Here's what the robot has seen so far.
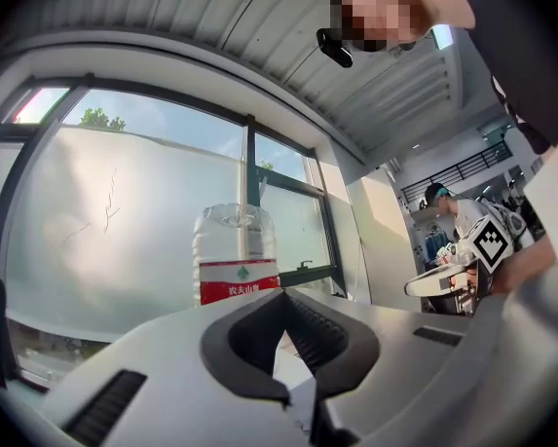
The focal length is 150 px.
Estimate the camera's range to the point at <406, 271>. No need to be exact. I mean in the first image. 89 cm.
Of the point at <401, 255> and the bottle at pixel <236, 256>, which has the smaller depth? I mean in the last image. The bottle at pixel <236, 256>.
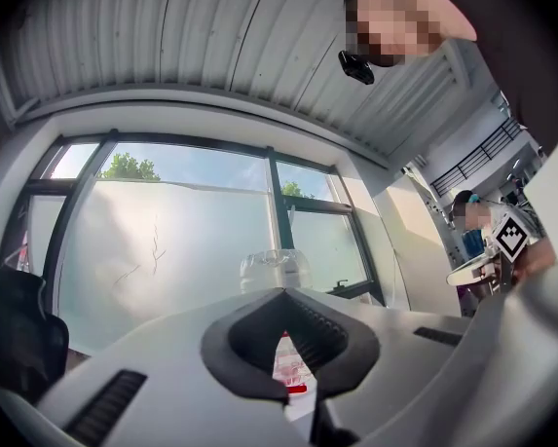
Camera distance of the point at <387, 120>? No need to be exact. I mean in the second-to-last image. 158 cm.
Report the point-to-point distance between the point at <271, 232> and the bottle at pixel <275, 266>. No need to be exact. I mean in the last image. 71 cm.
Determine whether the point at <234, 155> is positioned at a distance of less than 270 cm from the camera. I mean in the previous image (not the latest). Yes.
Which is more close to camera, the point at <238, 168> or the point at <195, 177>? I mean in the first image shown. The point at <195, 177>.
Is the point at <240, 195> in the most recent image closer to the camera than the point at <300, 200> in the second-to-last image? Yes.
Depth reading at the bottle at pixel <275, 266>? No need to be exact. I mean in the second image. 41 cm.
